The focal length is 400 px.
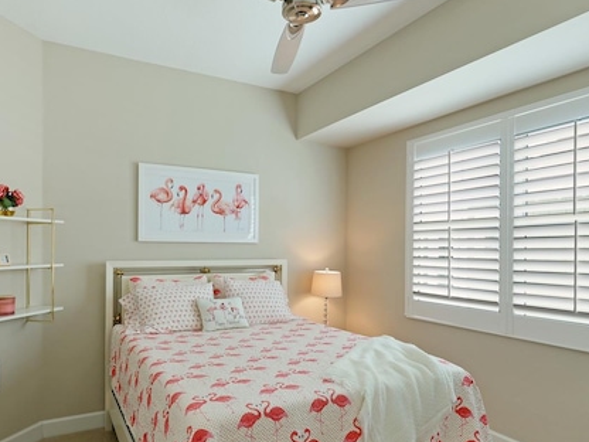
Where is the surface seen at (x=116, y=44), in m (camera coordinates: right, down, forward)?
(-1.35, -1.32, 3.10)

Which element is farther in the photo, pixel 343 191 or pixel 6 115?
pixel 343 191

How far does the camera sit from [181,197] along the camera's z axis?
11.4ft

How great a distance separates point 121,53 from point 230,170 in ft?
4.15

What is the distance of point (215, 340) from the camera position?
8.35 feet

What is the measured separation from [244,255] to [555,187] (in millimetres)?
2433

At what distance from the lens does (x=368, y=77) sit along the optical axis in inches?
128

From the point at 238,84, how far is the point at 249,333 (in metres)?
2.32

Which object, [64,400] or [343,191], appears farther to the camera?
[343,191]

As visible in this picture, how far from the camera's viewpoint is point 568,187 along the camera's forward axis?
2600 mm

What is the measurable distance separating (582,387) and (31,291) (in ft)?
11.9

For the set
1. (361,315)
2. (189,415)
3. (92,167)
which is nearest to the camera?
(189,415)

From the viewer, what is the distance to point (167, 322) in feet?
9.14

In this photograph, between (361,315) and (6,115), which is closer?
(6,115)

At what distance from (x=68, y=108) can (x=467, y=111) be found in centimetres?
305

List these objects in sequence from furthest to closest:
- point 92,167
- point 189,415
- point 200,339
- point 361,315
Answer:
point 361,315 → point 92,167 → point 200,339 → point 189,415

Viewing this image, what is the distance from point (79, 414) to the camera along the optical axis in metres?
2.92

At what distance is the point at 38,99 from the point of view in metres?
2.92

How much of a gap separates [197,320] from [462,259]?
2.07 metres

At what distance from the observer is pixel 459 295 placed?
319cm

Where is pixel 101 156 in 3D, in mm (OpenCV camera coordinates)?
(-1534, -502, 3156)

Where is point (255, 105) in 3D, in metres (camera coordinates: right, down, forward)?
(-0.38, -1.08, 3.92)

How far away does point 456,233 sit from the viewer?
3.25m
